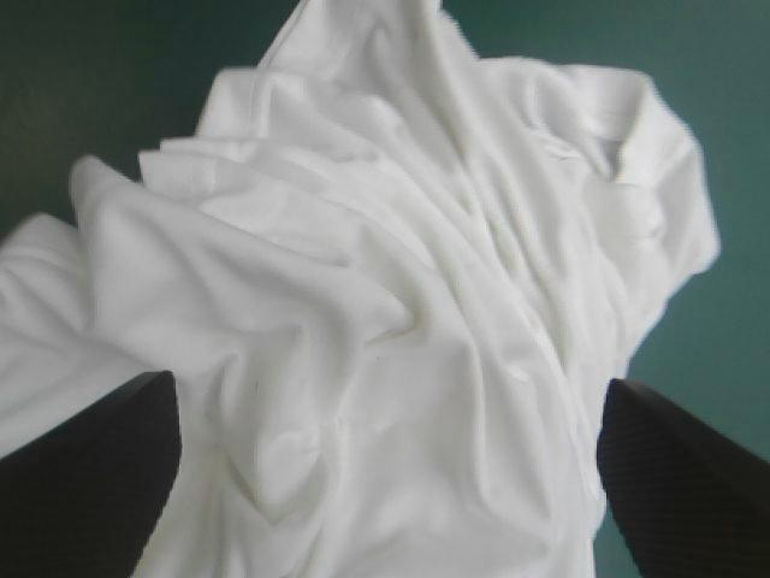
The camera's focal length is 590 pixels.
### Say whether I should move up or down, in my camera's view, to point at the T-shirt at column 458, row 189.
Up.

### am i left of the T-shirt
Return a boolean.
True

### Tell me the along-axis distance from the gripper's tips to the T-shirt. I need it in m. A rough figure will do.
Approximately 0.10 m.

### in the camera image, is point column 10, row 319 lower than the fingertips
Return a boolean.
False.

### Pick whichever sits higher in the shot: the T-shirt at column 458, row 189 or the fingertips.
The T-shirt at column 458, row 189.

